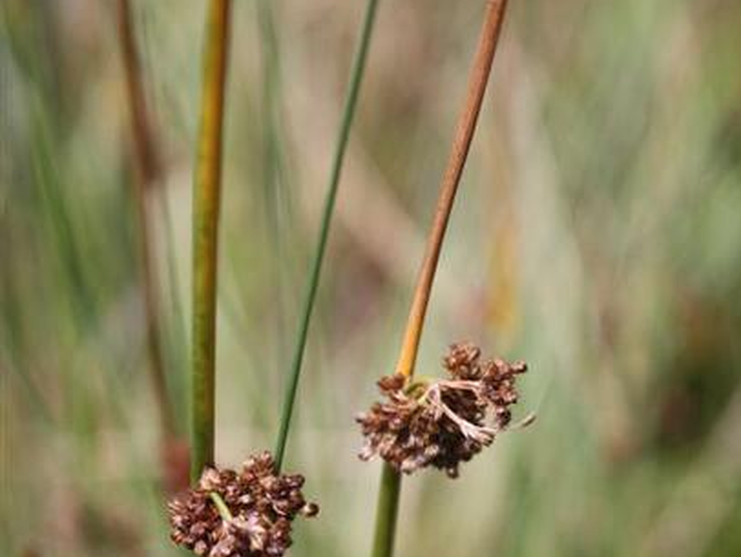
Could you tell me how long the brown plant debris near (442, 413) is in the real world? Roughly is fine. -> approx. 2 cm
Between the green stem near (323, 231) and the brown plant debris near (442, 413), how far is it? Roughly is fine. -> approx. 3 cm
